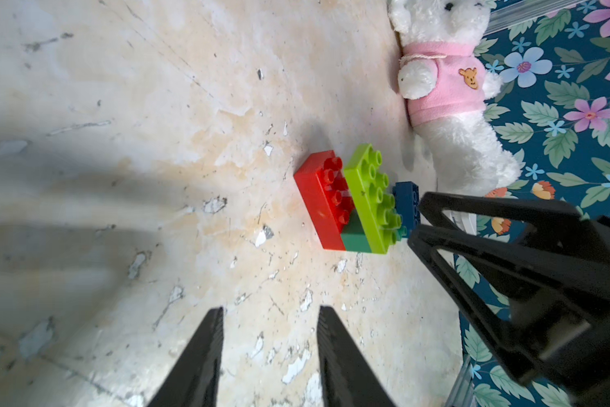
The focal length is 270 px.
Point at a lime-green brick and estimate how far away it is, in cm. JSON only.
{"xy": [368, 182], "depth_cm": 16.0}
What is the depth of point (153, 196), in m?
0.12
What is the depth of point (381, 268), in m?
0.30
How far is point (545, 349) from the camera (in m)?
0.12
